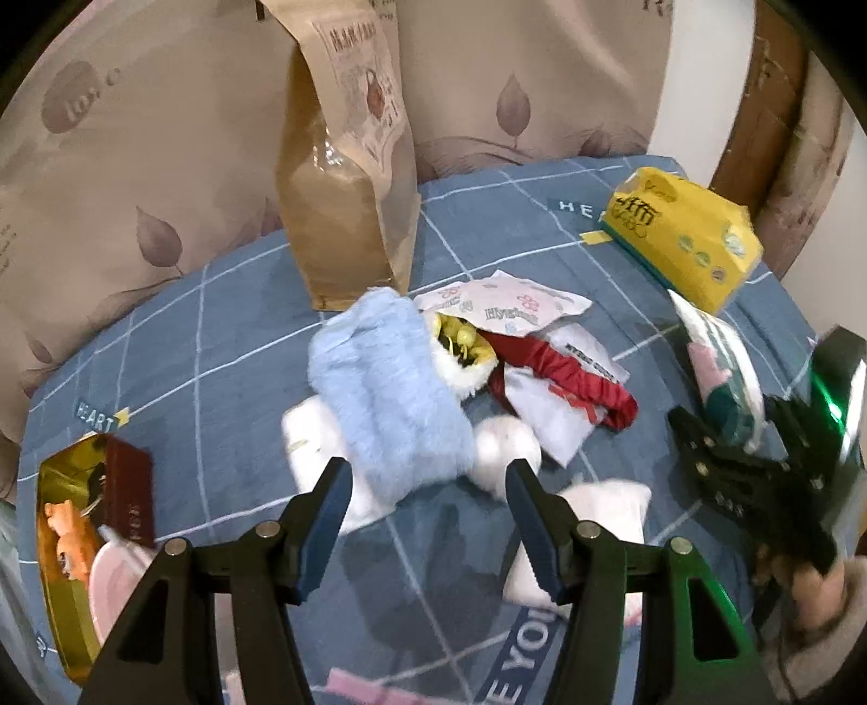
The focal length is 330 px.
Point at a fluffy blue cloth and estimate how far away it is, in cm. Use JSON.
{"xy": [407, 434], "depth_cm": 13.6}
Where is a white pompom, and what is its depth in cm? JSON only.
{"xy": [504, 439], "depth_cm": 16.3}
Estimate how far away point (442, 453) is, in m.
0.134
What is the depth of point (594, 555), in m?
0.063
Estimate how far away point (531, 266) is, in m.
0.269
